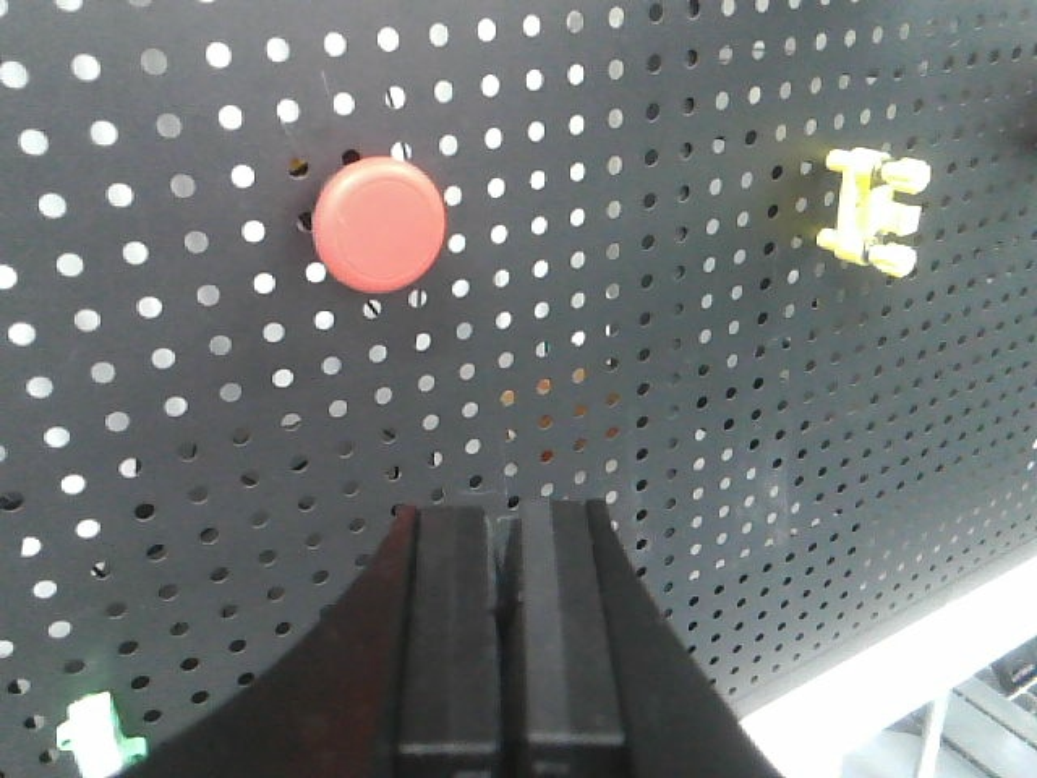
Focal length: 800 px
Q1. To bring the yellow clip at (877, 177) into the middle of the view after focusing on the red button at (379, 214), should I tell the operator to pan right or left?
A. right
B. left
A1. A

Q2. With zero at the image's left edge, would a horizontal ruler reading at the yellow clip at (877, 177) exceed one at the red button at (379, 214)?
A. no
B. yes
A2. B

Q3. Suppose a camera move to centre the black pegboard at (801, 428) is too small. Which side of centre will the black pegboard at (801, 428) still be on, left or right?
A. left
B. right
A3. B

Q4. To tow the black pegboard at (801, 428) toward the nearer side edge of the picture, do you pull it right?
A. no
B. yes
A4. B

